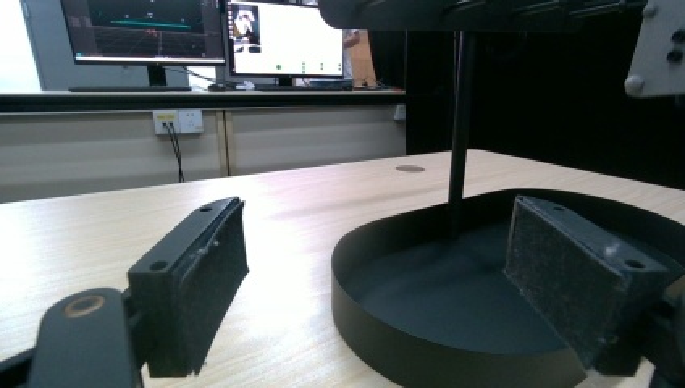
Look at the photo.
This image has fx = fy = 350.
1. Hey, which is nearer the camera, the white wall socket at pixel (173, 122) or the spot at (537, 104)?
The spot at (537, 104).
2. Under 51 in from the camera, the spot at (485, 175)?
Yep.
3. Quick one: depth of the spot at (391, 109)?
172 cm.
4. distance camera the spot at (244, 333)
19 cm.
